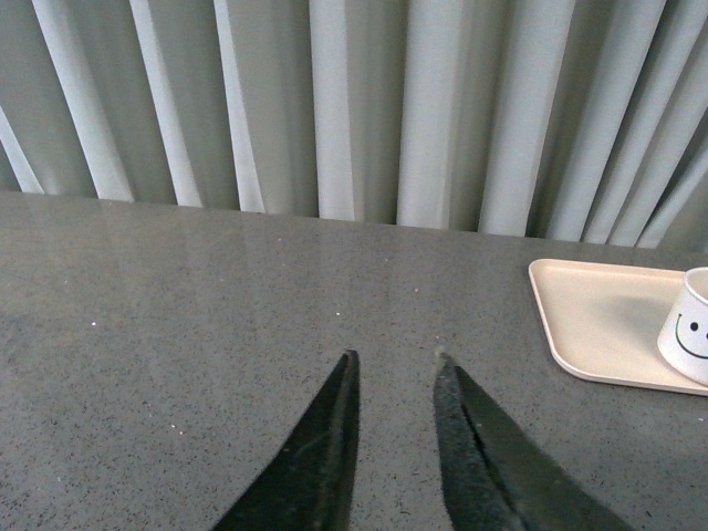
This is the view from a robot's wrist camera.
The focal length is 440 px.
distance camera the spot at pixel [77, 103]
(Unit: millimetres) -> Estimated at 678 mm.
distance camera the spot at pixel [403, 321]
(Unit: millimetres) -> Estimated at 496 mm.
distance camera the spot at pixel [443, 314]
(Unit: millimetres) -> Estimated at 507 mm.
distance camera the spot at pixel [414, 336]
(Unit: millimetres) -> Estimated at 473 mm.
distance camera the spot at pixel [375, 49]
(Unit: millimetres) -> Estimated at 588 mm.
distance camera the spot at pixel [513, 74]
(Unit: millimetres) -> Estimated at 554 mm.
